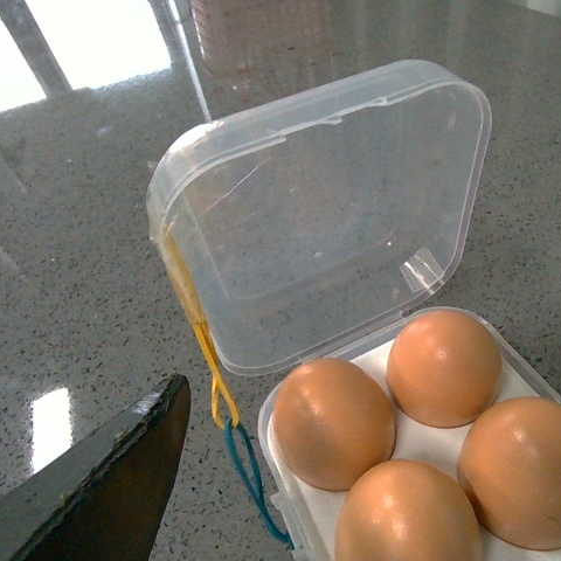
Compute the x-y correction (end-effector frame, no approach) needed to point the gripper at the egg at (332, 420). I need it in centimeters. Round it. Just the number. Count left and up as positive.

1, -4

Along the gripper's pointing direction, how far is the fingertip plane from the egg at (332, 420)? I need it in centimeters. Round it. Just the number.

3

